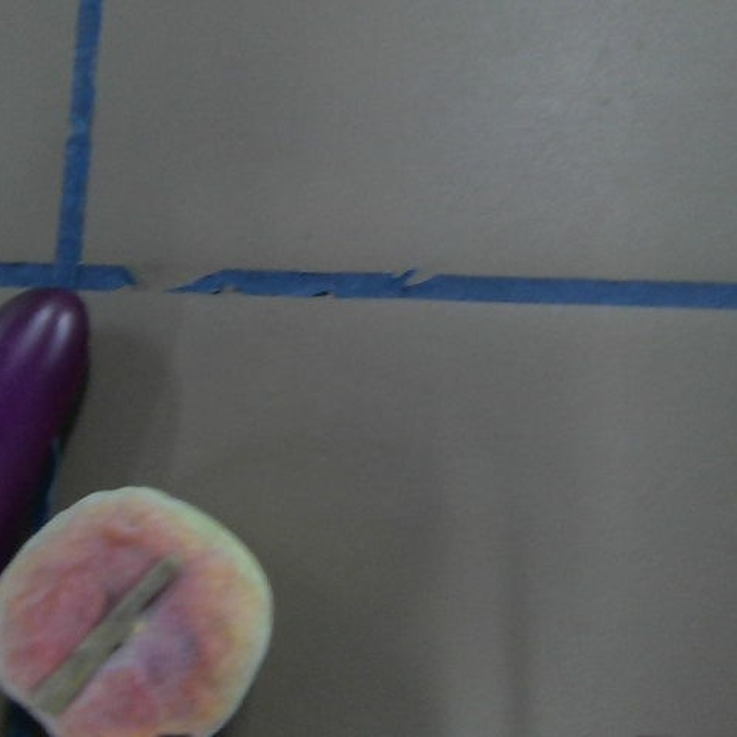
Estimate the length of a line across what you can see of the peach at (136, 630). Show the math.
Physical size: about 7.3 cm
Edge pixels: (25, 544), (236, 707)
Size in pixels = sqrt((236 - 25)^2 + (707 - 544)^2) = 267 px
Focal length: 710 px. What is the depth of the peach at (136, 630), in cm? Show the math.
Distance from the camera = focal length * physical size / size in pixels = 710 * 7.3 / 267 = 19.4 cm
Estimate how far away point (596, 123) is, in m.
0.270
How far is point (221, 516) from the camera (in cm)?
25.5
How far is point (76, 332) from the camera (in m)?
0.245
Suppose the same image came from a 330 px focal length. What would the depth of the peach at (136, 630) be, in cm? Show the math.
Distance from the camera = focal length * physical size / size in pixels = 330 * 7.3 / 267 = 9.0 cm
